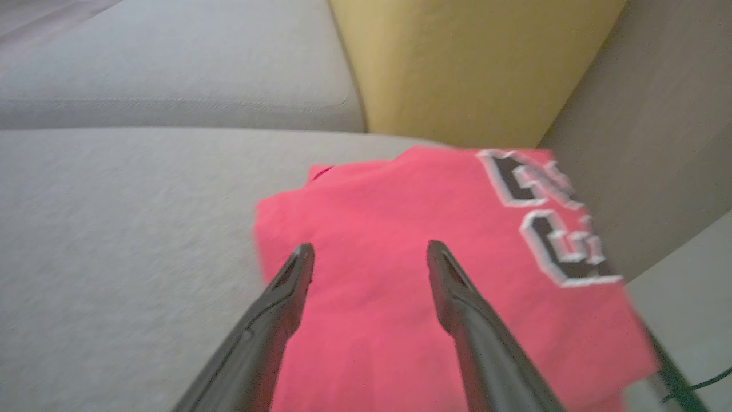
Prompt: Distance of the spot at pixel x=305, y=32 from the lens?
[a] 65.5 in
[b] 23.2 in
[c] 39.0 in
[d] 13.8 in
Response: [b] 23.2 in

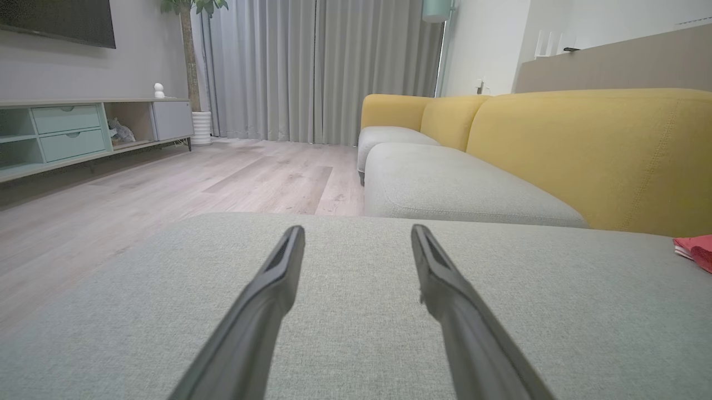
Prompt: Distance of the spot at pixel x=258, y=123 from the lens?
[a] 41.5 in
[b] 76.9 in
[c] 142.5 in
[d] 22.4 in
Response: [c] 142.5 in

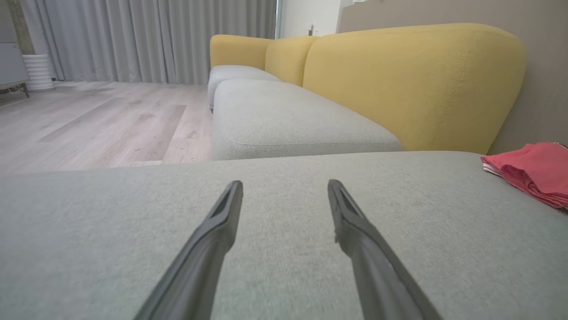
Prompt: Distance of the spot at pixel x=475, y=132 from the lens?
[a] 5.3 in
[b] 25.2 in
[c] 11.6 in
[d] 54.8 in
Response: [b] 25.2 in

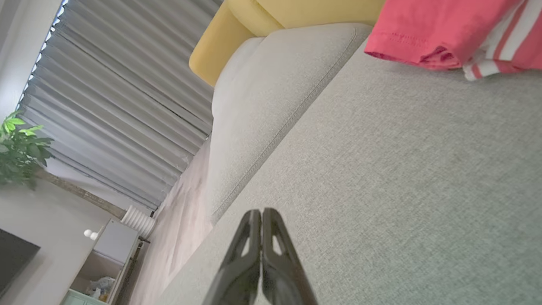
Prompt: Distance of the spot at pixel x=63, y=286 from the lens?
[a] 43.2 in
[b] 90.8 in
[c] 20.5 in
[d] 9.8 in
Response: [b] 90.8 in

